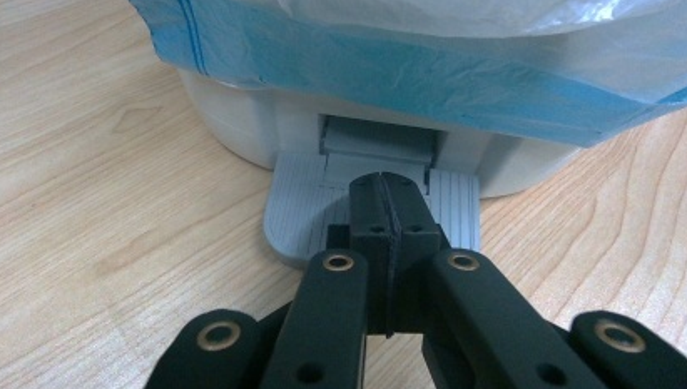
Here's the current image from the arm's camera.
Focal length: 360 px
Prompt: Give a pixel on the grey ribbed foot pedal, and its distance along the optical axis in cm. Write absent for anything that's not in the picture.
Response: <296, 214>, 10.3 cm

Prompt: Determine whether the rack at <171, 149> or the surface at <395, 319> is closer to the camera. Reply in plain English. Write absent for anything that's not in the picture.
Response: absent

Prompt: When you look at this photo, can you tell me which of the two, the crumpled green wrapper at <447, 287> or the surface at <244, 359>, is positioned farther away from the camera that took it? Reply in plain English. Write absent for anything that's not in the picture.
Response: absent

